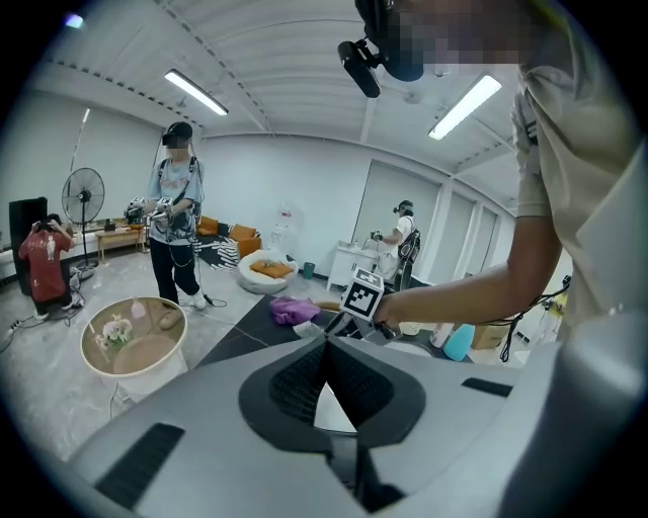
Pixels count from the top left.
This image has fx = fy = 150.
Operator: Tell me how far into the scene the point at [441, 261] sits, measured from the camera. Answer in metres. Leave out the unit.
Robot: 2.788
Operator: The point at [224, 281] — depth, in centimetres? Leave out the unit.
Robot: 208.8
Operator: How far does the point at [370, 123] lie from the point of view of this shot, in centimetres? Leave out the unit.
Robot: 178.3
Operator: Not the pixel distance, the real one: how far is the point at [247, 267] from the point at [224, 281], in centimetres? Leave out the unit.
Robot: 44.0
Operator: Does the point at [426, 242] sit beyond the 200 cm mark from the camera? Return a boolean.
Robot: true
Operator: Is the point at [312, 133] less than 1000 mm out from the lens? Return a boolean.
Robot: false
